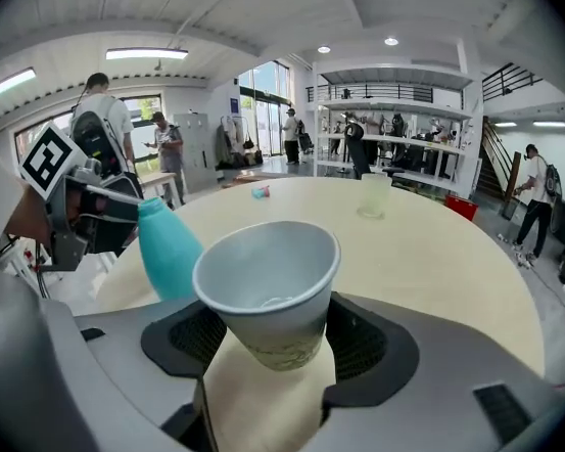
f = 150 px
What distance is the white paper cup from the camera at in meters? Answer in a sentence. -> Along the camera's viewing axis, the white paper cup is 0.10 m out.
